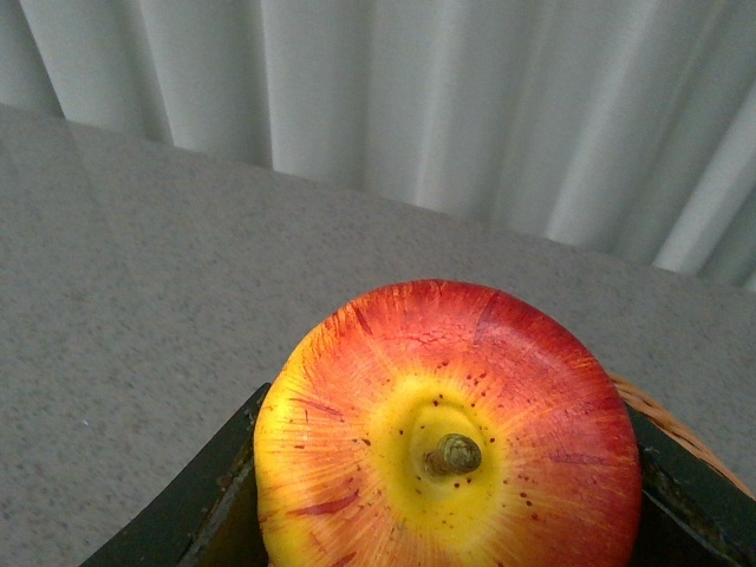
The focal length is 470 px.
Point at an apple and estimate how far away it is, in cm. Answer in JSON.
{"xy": [440, 428], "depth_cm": 7.0}
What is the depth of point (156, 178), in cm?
50.5
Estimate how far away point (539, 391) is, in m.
0.070
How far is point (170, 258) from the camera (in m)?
0.401
